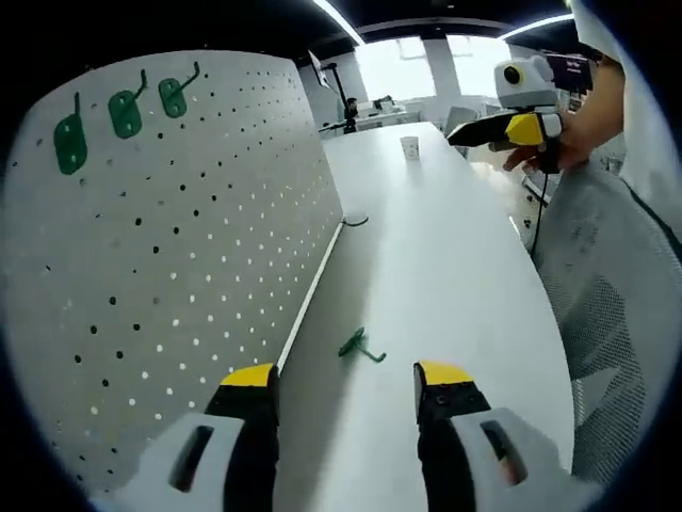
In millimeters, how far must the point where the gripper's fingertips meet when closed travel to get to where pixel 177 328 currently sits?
128

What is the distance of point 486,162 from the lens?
2.592 m

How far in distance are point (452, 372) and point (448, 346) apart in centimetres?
15.3

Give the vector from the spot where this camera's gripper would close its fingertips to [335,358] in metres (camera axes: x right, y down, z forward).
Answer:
(-0.008, 0.066, 0.126)

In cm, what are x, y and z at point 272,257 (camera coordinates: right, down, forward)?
(-8.6, -0.3, 26.1)

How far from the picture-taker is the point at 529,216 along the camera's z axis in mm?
1482

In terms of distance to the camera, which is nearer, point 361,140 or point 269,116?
point 269,116

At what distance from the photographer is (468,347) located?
0.210 meters

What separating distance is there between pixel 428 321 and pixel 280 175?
0.267 m

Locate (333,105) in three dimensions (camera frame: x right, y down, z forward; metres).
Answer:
(-0.255, -3.520, 4.245)

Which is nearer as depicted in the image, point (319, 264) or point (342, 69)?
point (319, 264)

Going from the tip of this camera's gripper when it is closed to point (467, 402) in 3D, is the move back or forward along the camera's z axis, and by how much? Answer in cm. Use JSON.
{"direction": "back", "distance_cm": 6.0}

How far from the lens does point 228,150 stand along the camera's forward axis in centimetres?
18.9

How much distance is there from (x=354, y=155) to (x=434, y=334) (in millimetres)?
969

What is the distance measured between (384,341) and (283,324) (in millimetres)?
126

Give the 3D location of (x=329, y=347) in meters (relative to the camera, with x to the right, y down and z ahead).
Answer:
(-0.018, 0.107, 0.264)

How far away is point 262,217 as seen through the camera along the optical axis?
24.6 centimetres

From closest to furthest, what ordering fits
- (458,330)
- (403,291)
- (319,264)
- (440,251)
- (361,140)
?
(458,330)
(403,291)
(440,251)
(319,264)
(361,140)

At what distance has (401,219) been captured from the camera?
0.446 metres

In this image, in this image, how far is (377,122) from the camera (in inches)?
123.46

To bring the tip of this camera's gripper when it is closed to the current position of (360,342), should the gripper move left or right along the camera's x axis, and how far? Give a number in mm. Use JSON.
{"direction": "right", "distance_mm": 22}

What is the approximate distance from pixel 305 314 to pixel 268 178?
7.60 inches

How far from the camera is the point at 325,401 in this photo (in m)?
0.209

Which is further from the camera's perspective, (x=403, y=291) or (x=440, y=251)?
(x=440, y=251)

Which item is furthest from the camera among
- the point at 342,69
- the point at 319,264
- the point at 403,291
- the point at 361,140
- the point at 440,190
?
the point at 342,69

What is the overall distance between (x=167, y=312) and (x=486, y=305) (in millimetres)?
332

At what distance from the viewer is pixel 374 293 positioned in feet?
1.028
